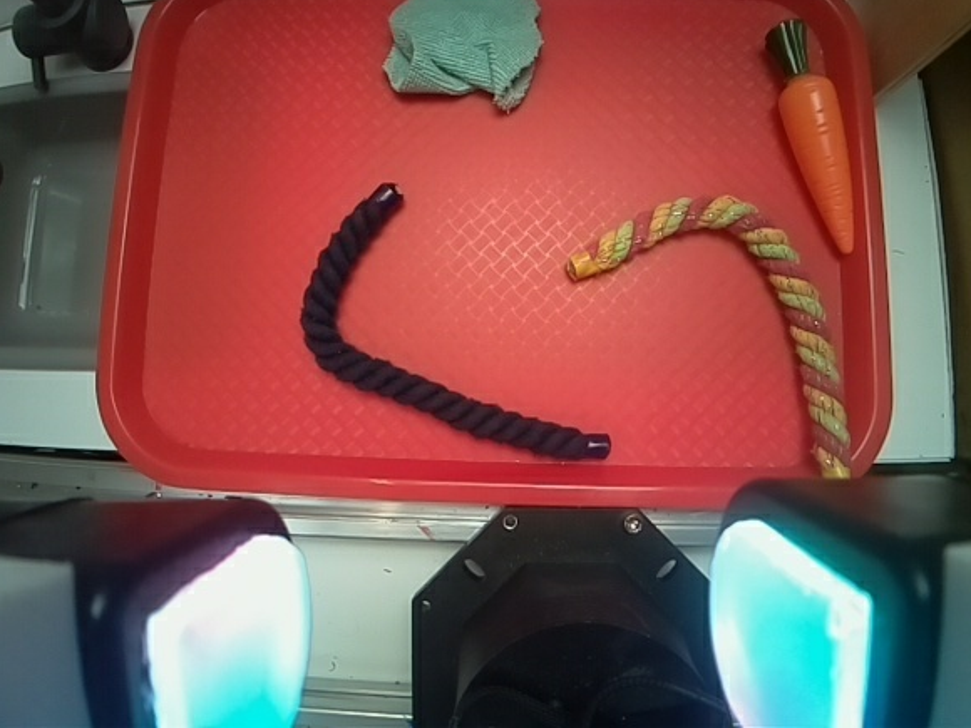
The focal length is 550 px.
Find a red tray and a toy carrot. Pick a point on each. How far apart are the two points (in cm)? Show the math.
Red tray: pixel (163, 176), depth ≈ 31.3 cm
Toy carrot: pixel (814, 126), depth ≈ 27.8 cm
Difference across the image ≈ 36.1 cm
Depth difference = 31.3 − 27.8 = 3.5 cm
Straight-line distance = √(difference across the image² + depth difference²) = √(36.1² + 3.5²) = 36.3 cm
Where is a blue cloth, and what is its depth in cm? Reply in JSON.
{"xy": [464, 41], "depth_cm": 30.1}
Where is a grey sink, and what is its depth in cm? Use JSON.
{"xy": [39, 258], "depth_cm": 31.9}
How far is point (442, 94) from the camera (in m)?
0.311
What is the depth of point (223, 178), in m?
0.311
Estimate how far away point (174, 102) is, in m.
0.318
